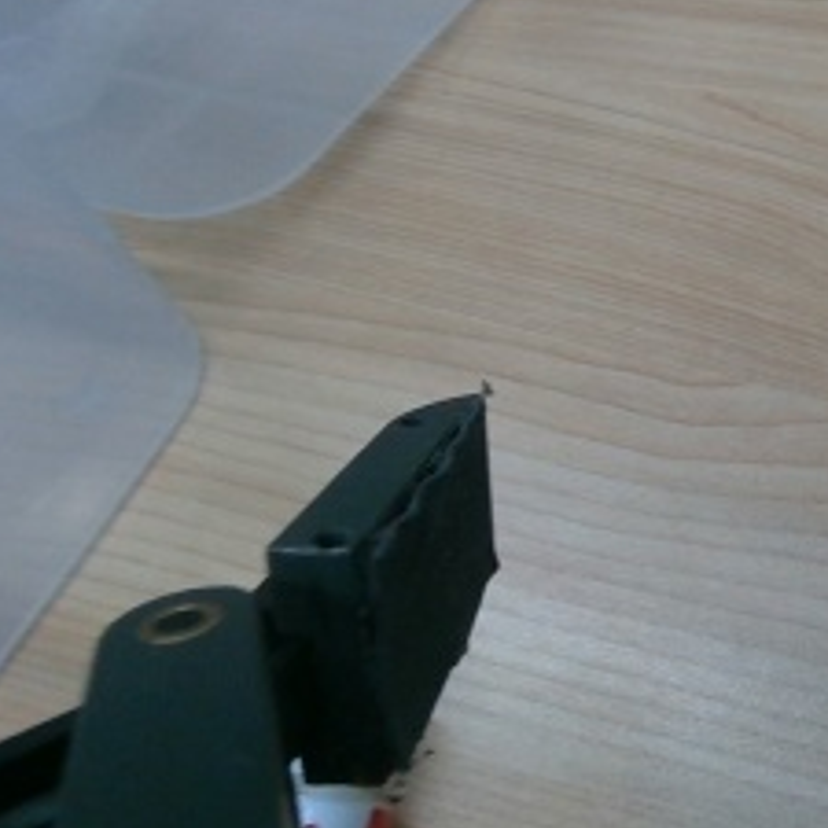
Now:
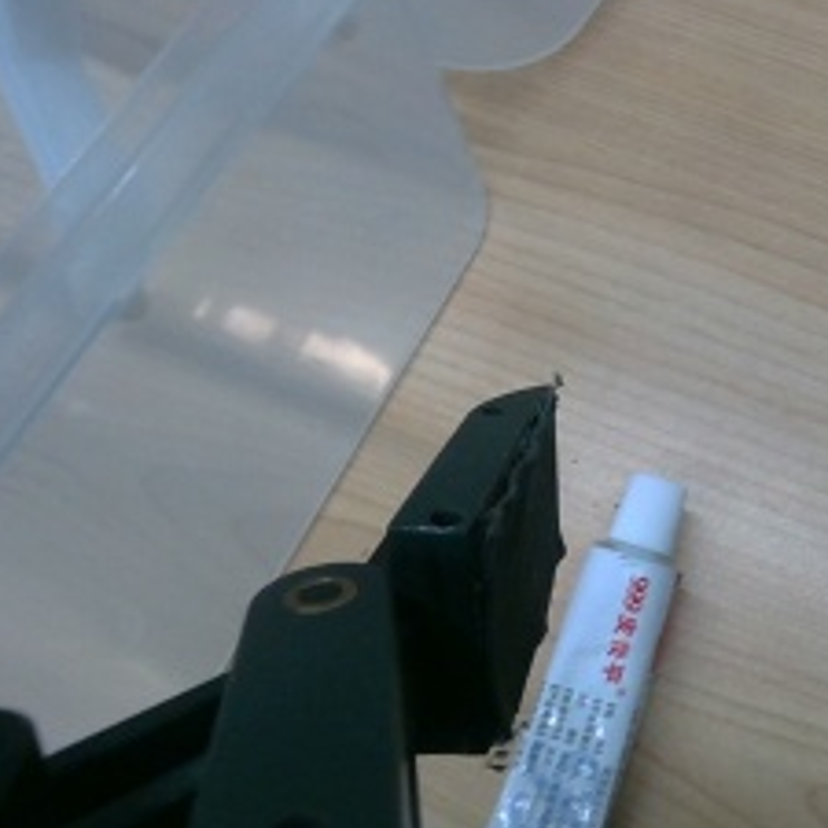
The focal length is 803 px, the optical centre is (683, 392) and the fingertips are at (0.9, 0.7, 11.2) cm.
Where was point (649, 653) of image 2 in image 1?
out of view
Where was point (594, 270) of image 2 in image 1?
[322, 426]
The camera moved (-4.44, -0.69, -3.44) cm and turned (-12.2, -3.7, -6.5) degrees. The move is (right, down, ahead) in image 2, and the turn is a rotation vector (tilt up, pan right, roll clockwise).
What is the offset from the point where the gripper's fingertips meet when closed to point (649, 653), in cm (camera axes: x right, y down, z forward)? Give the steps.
Same point in image 1: out of view, so can't triangulate
Depth by eye ≈ 16.6 cm
Right of the camera = (x - centre x) * depth / focal length = (649 - 683) * 16.6 / 803 = -0.7 cm
Down from the camera = (y - centre y) * depth / focal length = (653 - 392) * 16.6 / 803 = 5.4 cm
From the fingertips = (right, down, depth) - fingertips = (-0.7, 5.4, 16.6) - (0.9, 0.7, 11.2) = (-1.6, 4.7, 5.4) cm
Would closing now pinch that exact spot? no
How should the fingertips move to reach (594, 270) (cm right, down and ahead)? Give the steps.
Same point in image 1: (322, 426)
Lens distortion: small
Without the rotation = (322, 426) rotated by (12.2, 3.7, 6.5) degrees = (385, 217)
Shift in x = 385 - 594 = -209 px
Pixels from centre = 385 - 683 = -298 px
Depth = (focal length * move right - pixels from centre * move ahead) / shift = (803 * (-4.44) - (-298) * (-3.44)) / (-209) = (-3565.32 - 1025.12) / (-209) = -4590.44 / (-209) = 22.0 cm
Right of the camera = (x - centre x) * depth / focal length = (594 - 683) * 22.0 / 803 = -2.4 cm
Down from the camera = (y - centre y) * depth / focal length = (270 - 392) * 22.0 / 803 = -3.3 cm
From the fingertips = (right, down, depth) - fingertips = (-2.4, -3.3, 22.0) - (0.9, 0.7, 11.2) = (-3.3, -4.0, 10.8) cm
Would closing now pinch that exact spot? no
